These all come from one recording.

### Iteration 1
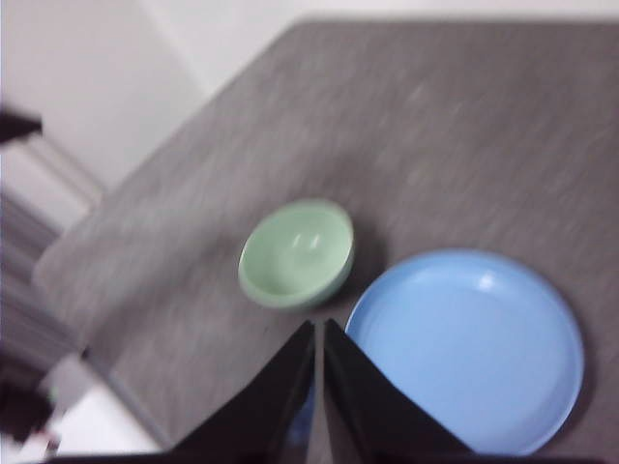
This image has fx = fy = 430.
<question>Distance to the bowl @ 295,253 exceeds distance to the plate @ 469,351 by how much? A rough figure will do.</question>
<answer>Approx. 14 centimetres</answer>
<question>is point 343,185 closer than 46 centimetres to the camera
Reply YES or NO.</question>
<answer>NO</answer>

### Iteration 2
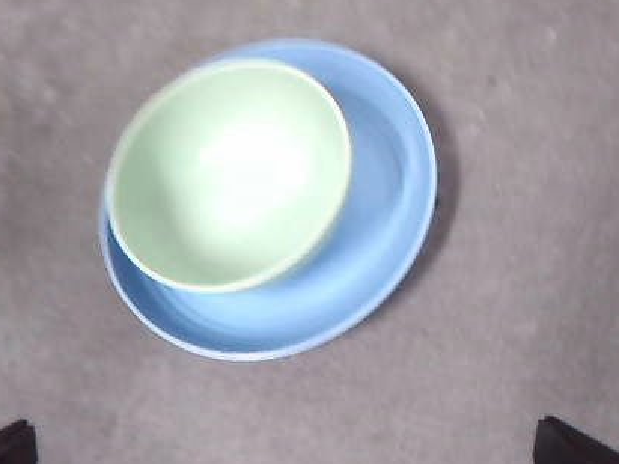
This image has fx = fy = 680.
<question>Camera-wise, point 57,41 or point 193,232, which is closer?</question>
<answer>Point 193,232</answer>
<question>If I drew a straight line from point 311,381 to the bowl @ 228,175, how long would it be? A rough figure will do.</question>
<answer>Approx. 14 centimetres</answer>
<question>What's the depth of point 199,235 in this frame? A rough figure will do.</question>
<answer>Approx. 40 centimetres</answer>
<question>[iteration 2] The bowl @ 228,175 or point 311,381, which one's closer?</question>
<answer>Point 311,381</answer>
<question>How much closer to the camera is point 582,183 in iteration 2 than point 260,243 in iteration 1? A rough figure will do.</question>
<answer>17 centimetres</answer>

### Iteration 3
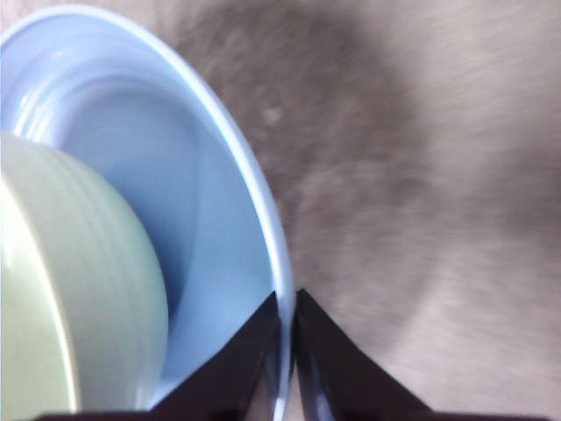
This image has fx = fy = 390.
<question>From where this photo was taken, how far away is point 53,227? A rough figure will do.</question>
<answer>Approx. 10 centimetres</answer>

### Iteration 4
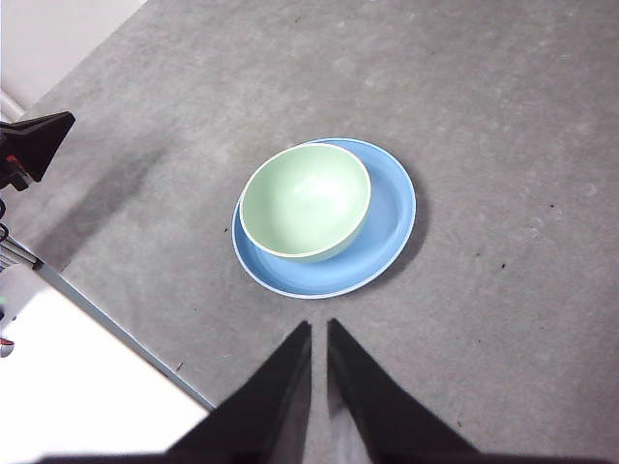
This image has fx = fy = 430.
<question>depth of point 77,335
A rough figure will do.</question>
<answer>Approx. 49 centimetres</answer>
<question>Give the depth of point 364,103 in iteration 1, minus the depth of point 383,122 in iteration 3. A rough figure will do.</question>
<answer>52 centimetres</answer>
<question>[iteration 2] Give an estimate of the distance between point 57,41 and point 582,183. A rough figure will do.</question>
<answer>Approx. 37 centimetres</answer>
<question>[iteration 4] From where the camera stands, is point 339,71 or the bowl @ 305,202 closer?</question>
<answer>The bowl @ 305,202</answer>
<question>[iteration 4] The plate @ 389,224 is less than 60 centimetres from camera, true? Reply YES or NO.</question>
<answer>YES</answer>
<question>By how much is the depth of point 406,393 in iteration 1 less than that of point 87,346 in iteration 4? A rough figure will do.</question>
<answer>9 centimetres</answer>
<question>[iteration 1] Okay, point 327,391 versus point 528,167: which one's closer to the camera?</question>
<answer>Point 327,391</answer>
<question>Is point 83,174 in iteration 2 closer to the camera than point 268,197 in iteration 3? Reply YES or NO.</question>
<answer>NO</answer>
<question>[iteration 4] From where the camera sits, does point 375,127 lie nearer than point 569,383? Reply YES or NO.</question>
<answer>NO</answer>
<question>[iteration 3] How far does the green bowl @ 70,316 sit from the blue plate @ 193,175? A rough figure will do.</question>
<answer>Approx. 6 centimetres</answer>
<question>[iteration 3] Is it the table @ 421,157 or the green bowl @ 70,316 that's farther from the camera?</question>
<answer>The table</answer>
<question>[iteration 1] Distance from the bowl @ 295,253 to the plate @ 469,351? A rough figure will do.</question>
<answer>Approx. 23 centimetres</answer>
